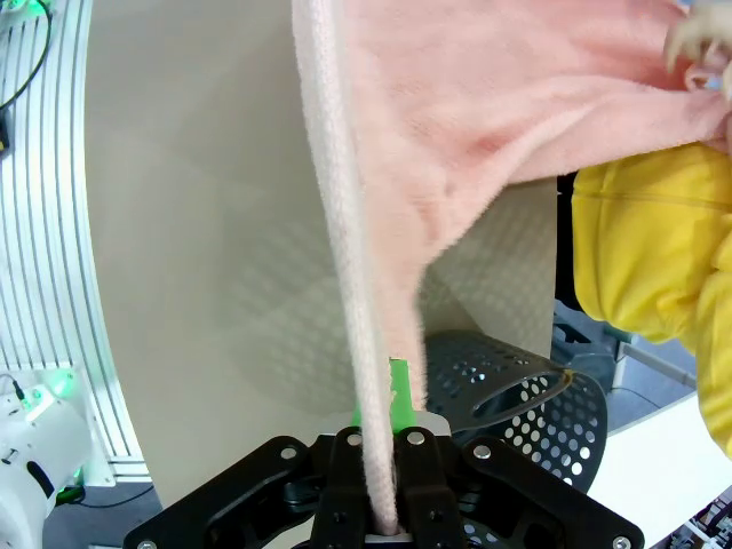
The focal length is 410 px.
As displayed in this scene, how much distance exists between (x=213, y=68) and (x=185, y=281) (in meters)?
0.246

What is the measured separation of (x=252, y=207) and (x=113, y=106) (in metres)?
0.209

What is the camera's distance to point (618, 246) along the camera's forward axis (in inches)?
17.58

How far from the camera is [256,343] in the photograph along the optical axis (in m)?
0.478

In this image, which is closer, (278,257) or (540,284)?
(278,257)

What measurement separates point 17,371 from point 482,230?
0.791m

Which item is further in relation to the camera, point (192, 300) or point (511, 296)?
point (511, 296)

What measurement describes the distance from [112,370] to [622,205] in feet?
2.539

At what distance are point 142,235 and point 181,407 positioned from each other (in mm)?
219

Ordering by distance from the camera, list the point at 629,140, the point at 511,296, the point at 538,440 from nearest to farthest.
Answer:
the point at 629,140 < the point at 538,440 < the point at 511,296

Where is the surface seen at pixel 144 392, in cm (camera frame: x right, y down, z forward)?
(-28.1, 13.8, 45.9)

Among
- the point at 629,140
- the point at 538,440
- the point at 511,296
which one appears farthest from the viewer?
the point at 511,296

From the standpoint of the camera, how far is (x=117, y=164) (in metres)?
0.398

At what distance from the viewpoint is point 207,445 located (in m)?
0.492

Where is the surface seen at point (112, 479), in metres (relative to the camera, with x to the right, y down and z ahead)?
(-0.468, 0.361, 0.600)

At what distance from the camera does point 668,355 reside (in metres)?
1.787

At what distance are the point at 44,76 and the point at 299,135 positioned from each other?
1.534 ft

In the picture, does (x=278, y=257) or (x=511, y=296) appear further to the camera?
(x=511, y=296)

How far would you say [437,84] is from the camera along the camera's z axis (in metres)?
0.430

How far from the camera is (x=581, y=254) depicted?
1.708ft

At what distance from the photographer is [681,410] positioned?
72.7 cm

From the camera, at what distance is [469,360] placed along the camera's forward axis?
404 mm

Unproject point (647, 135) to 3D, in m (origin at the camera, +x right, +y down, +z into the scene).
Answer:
(0.315, -0.166, 0.371)
